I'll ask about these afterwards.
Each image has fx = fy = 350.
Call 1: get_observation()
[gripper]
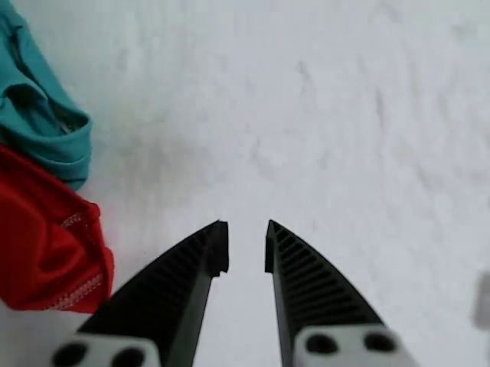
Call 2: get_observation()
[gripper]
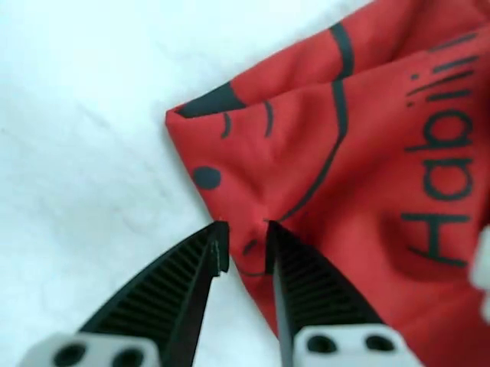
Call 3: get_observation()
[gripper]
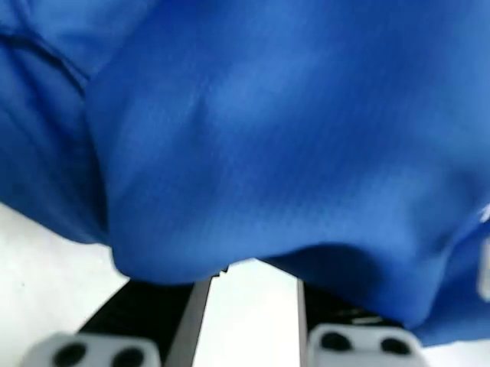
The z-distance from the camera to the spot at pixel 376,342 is 3 inches.
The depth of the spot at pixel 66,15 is 4 inches.
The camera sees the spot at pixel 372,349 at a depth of 3 inches.
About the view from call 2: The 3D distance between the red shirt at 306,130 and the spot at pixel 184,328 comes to 3 inches.
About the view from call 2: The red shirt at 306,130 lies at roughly 5 inches from the camera.
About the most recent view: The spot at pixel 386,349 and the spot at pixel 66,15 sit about 4 inches from each other.
